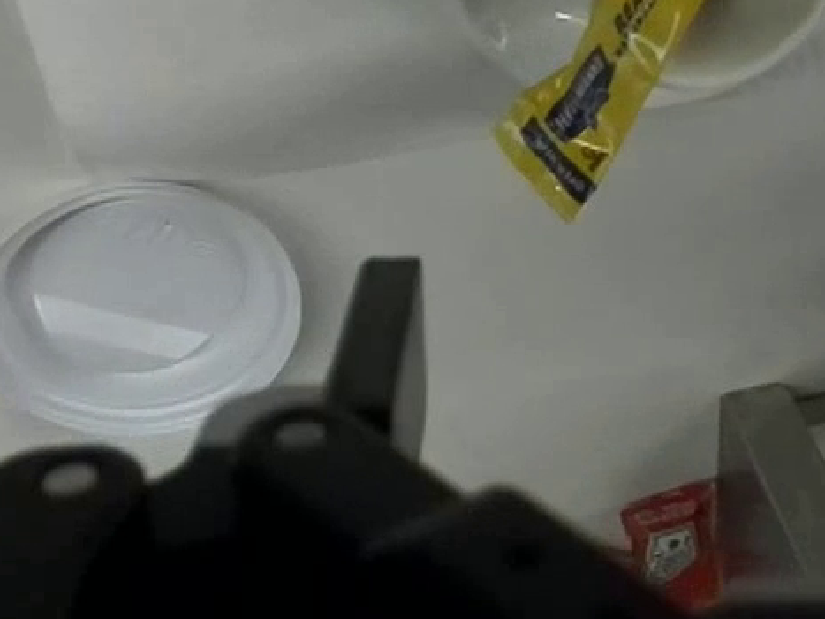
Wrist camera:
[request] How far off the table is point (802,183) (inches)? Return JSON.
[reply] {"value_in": 0.0}
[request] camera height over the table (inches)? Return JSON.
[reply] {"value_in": 12.3}
